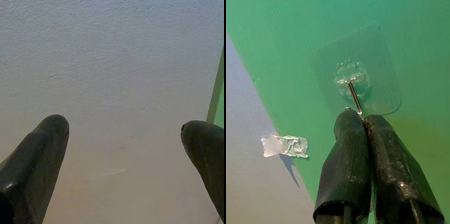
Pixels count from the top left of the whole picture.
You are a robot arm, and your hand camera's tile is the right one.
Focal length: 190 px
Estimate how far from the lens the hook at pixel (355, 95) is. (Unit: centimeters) The camera is 13.4 cm from the hook at pixel (355, 95).
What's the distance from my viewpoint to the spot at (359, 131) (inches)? Looks like 3.0 in.
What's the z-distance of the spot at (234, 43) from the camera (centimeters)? The spot at (234, 43) sits about 17.7 cm away.
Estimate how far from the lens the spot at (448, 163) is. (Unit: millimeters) Estimated at 127 mm.
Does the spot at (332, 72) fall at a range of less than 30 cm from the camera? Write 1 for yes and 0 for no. 1
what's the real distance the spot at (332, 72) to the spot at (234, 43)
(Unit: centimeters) It's about 10.5 cm.
